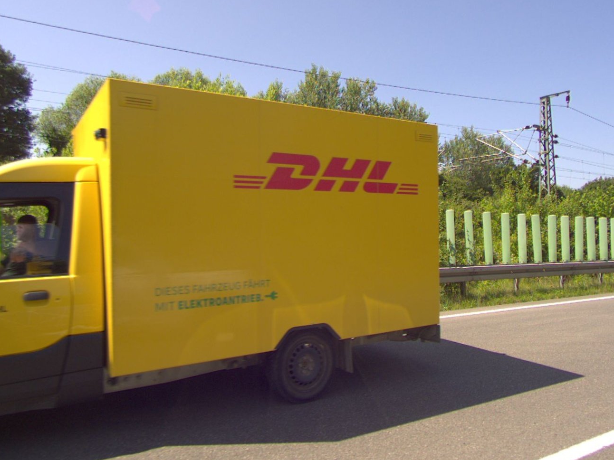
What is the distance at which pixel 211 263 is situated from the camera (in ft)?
12.1

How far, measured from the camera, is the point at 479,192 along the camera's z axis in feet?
17.1

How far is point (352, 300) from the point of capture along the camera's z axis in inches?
168

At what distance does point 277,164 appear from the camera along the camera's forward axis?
150 inches

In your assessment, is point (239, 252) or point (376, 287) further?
point (376, 287)

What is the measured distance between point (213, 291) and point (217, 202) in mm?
717

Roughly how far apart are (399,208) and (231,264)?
5.82 feet

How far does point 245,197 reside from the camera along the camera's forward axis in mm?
3693

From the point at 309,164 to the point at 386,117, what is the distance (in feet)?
3.27

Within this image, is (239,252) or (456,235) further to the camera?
(456,235)

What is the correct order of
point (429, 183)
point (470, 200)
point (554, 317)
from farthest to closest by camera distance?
point (554, 317) > point (470, 200) > point (429, 183)

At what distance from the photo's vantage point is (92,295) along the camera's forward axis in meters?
3.14

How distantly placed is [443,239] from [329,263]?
1.47 m

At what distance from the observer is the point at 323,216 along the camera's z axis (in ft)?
13.4

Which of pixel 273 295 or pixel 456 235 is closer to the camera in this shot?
pixel 273 295

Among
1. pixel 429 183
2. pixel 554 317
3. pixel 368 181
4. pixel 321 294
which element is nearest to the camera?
pixel 321 294

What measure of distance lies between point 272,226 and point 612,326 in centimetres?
646

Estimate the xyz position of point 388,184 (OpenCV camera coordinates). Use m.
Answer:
(0.77, -0.42, 4.50)

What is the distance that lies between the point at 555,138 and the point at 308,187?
102 feet

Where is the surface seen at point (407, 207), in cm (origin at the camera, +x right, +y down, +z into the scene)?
(99, -22, 467)

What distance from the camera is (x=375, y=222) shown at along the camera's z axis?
4.42 m

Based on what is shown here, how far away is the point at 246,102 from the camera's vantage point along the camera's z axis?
363 centimetres

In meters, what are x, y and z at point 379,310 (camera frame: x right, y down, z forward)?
(0.68, 0.72, 4.44)
